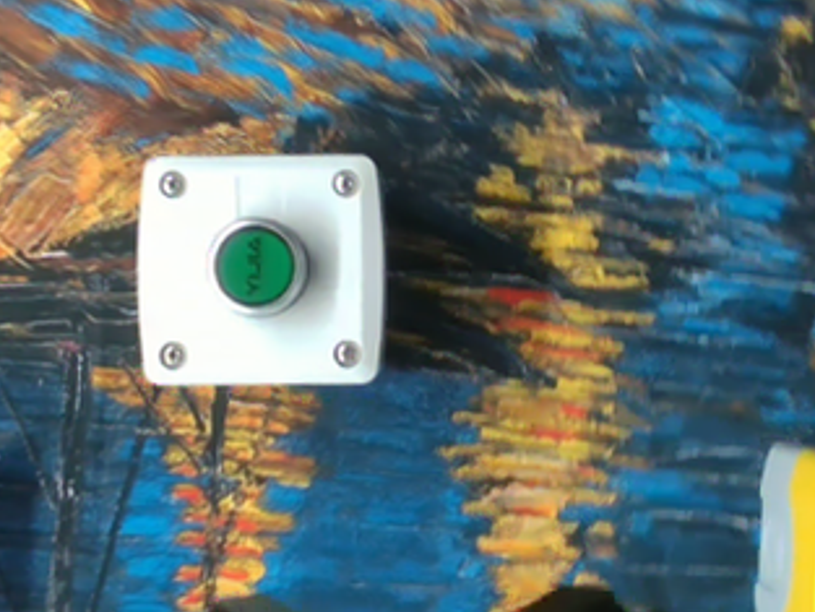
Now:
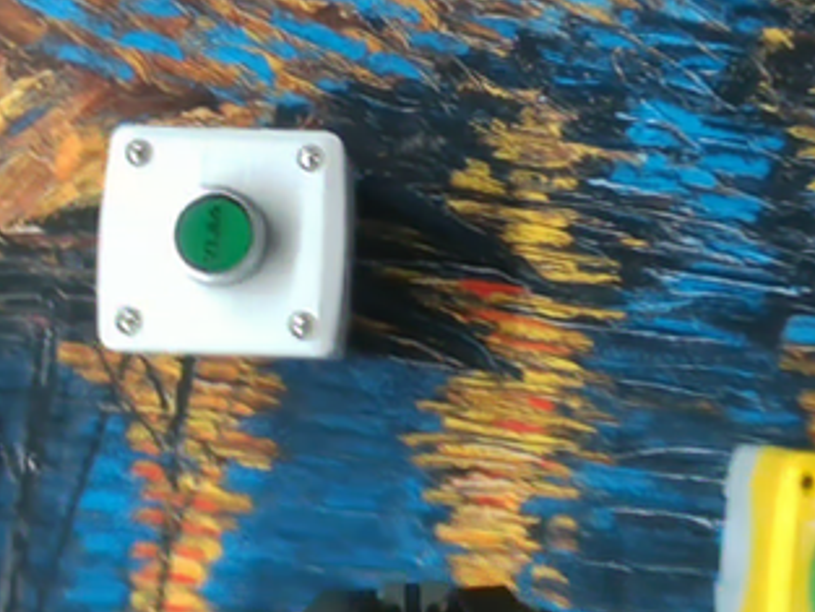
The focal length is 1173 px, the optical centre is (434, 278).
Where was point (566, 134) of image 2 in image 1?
[588, 136]
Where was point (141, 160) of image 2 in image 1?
[175, 191]
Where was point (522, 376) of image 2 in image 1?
[555, 383]
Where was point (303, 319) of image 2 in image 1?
[346, 347]
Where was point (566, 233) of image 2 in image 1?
[593, 237]
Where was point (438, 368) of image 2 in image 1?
[472, 379]
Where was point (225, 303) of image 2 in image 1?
[268, 334]
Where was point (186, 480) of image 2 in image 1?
[226, 501]
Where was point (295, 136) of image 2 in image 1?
[328, 161]
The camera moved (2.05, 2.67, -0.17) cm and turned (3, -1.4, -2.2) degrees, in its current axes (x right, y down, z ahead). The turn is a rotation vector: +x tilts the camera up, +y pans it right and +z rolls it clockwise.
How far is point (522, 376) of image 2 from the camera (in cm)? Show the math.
In image 1: (555, 383)
Lens distortion: small
Corrected for the turn = (555, 383) rotated by (-3, 1.4, 2.2) degrees = (580, 451)
Shift in y = 451 - 376 = 75 px
Pixels from centre = 451 - 278 = 173 px
Depth = (focal length × move down - pixels from centre × move ahead) / shift = (1173 × 2.67 - 173 × (-0.17)) / 75 = (3131.91 - (-29.41)) / 75 = 3161.32 / 75 = 42.2 cm
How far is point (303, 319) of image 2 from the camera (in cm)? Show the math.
In image 1: (346, 347)
Lens distortion: small
Corrected for the turn = (346, 347) rotated by (-3, 1.4, 2.2) degrees = (371, 406)
Shift in y = 406 - 319 = 87 px
Pixels from centre = 406 - 278 = 128 px
Depth = (focal length × move down - pixels from centre × move ahead) / shift = (1173 × 2.67 - 128 × (-0.17)) / 87 = (3131.91 - (-21.76)) / 87 = 3153.67 / 87 = 36.2 cm
